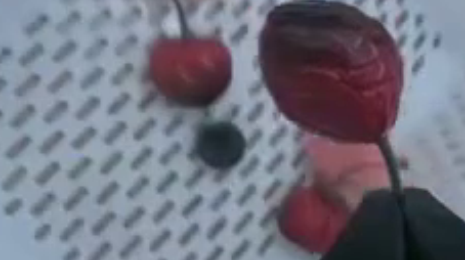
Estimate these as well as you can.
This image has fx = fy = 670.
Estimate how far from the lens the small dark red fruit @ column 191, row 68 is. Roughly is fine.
8 inches
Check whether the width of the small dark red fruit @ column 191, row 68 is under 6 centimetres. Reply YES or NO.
YES
